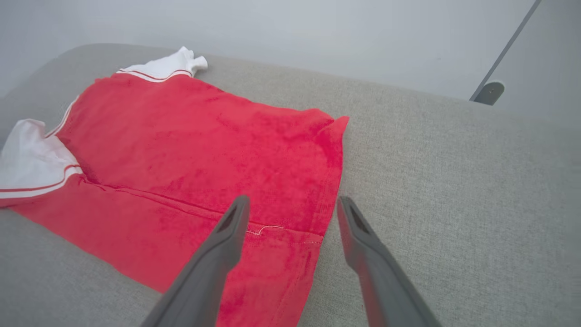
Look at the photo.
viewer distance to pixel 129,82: 14.1 in.
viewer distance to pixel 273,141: 10.4 in.
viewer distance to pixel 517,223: 8.2 in.
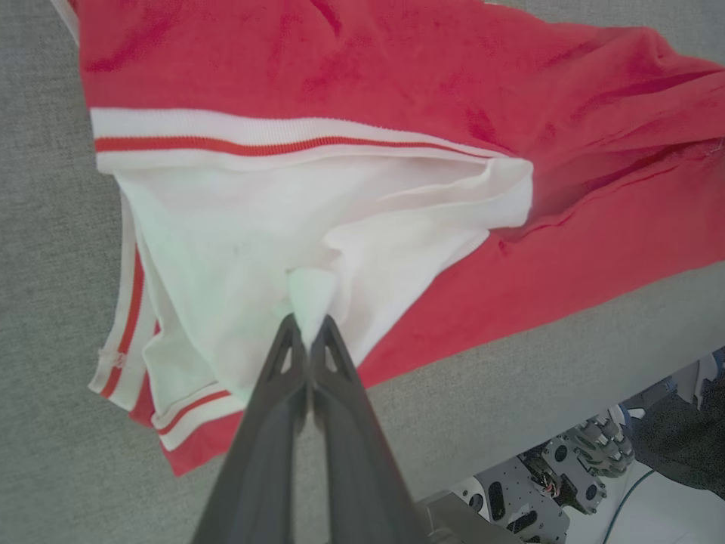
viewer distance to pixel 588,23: 8.6 in.
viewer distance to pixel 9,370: 4.9 in.
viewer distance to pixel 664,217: 9.9 in.
